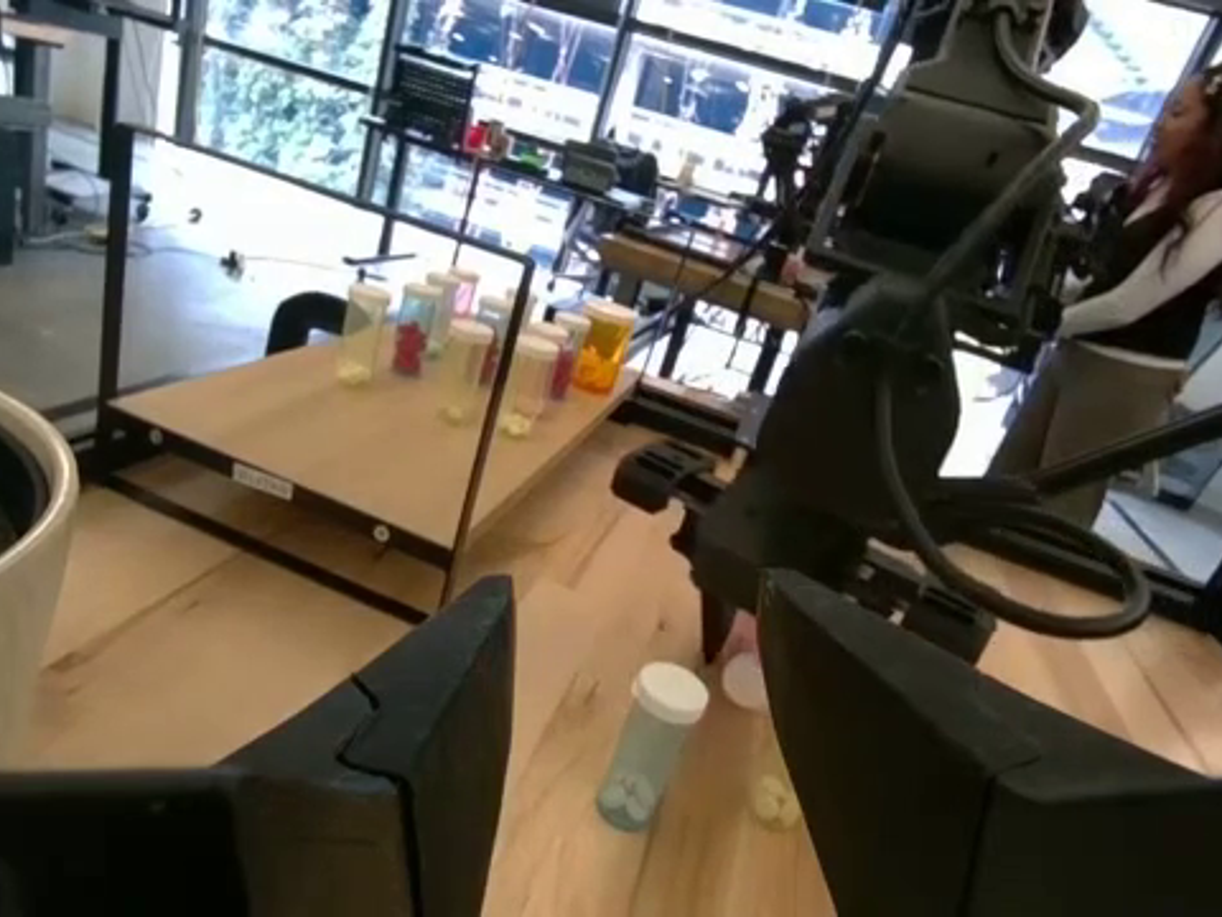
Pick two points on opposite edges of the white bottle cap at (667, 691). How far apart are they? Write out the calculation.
True size ≈ 2.6 cm
Endpoints: (637, 676), (703, 709)
Size in the image = √((703 − 637)² + (709 − 676)²) = 74 px
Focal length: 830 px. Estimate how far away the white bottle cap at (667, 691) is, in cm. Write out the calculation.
Distance from the camera = focal length × true size ÷ size in the image = 830 × 2.6 ÷ 74 = 29.2 cm
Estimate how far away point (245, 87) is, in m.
3.697
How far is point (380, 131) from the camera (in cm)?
355.1
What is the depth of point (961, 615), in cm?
36.7
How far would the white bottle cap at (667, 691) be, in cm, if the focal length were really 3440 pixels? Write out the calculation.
Distance from the camera = focal length × true size ÷ size in the image = 3440 × 2.6 ÷ 74 = 120.9 cm
